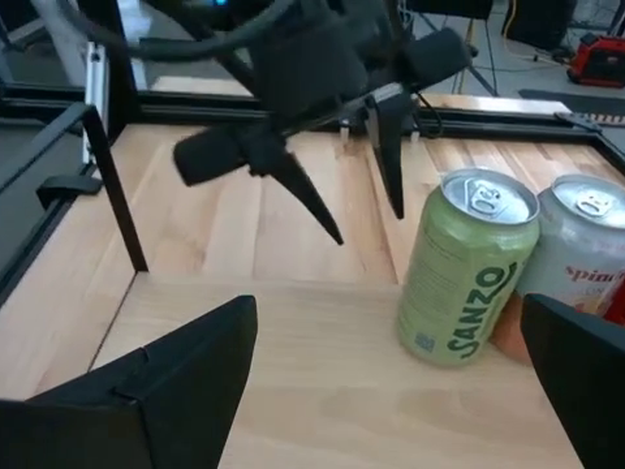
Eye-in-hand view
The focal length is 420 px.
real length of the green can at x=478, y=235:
0.131m
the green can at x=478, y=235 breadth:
0.063m
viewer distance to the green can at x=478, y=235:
0.221m
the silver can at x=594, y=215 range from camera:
0.235m
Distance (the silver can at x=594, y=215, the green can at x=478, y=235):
0.072m
